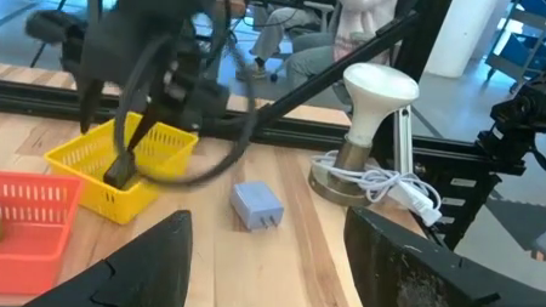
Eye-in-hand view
The scene depth at pixel (507, 21) is 4.174 m.
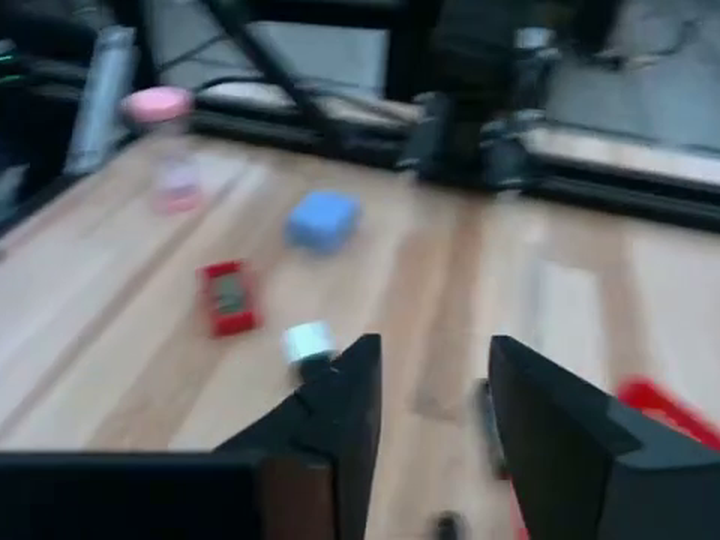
The scene depth at pixel (99, 386) is 0.320 m.
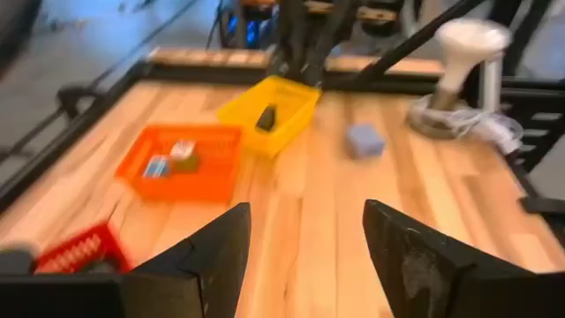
The scene depth at pixel (307, 261) is 0.335 m.
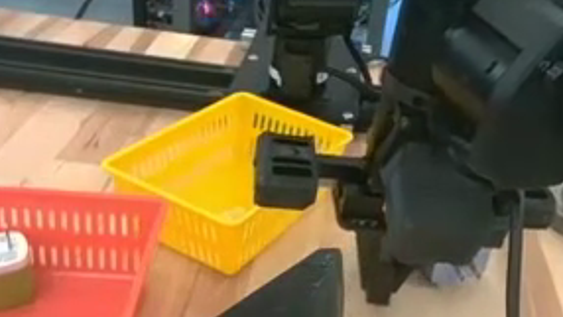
The scene depth at pixel (44, 227) is 0.430 m.
